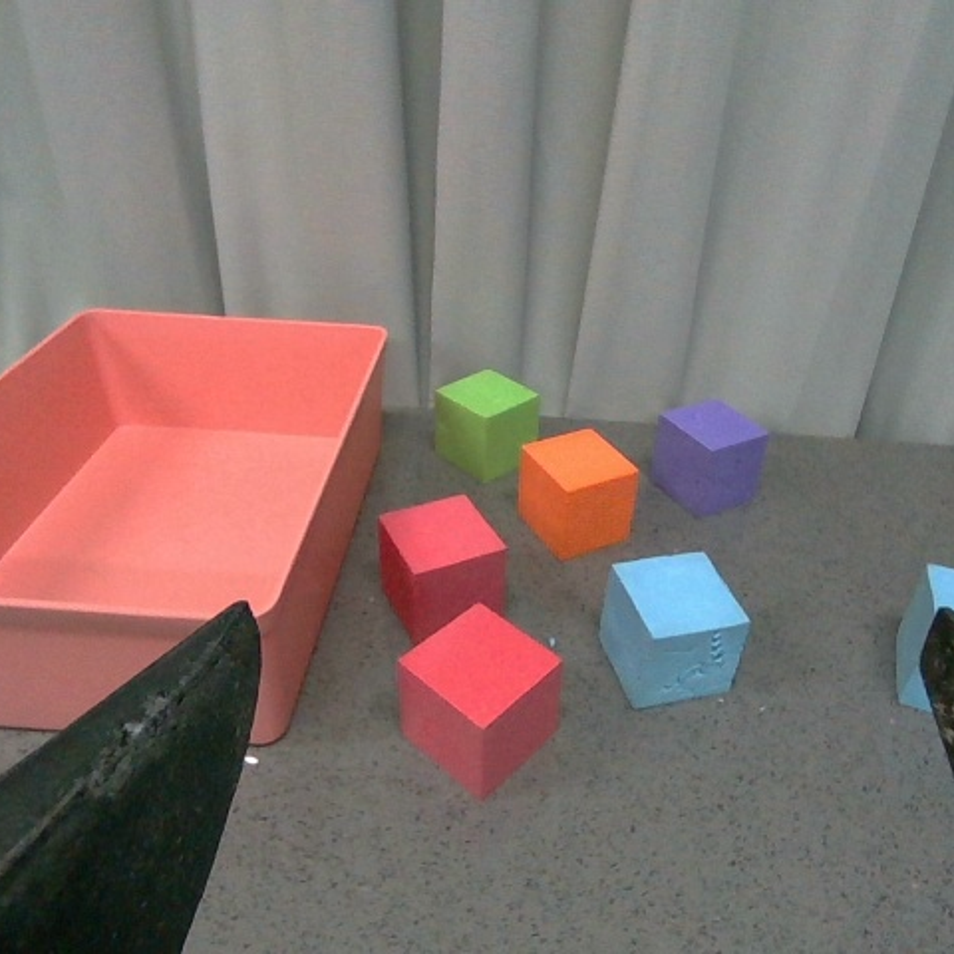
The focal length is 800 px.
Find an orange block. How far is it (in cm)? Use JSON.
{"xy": [577, 491], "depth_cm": 52.8}
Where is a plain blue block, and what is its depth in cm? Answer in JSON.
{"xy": [674, 625], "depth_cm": 42.3}
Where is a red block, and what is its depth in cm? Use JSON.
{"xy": [479, 686], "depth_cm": 38.1}
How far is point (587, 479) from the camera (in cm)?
53.4
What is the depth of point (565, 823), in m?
0.387
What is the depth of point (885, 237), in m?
0.621
